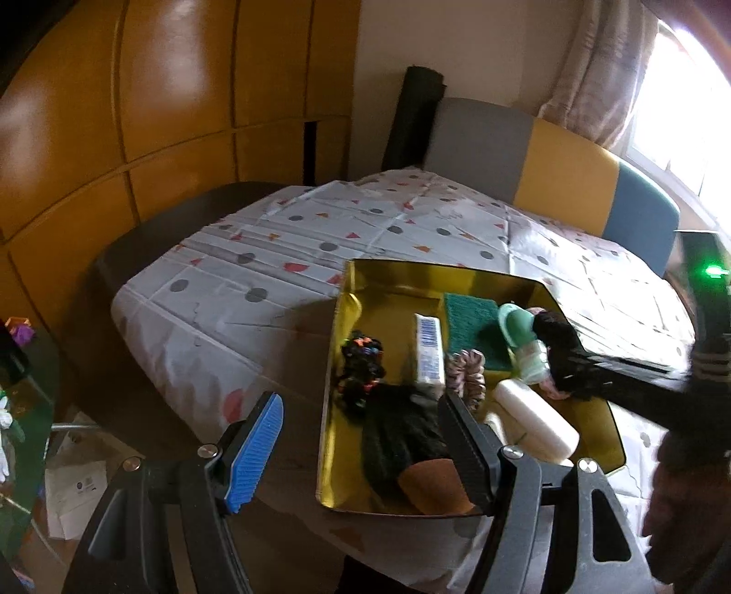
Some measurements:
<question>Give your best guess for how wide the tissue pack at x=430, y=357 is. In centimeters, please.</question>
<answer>2.5 centimeters</answer>
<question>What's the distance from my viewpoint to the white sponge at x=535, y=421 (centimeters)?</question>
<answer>19.4 centimeters</answer>
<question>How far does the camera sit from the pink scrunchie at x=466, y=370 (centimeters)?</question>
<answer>23.6 centimeters</answer>
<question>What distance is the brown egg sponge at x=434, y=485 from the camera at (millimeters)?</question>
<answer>158 millimeters</answer>
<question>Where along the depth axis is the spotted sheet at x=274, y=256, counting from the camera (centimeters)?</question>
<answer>42.2 centimeters</answer>
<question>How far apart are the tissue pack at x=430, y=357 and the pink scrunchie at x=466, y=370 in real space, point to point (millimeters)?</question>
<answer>42 millimeters</answer>
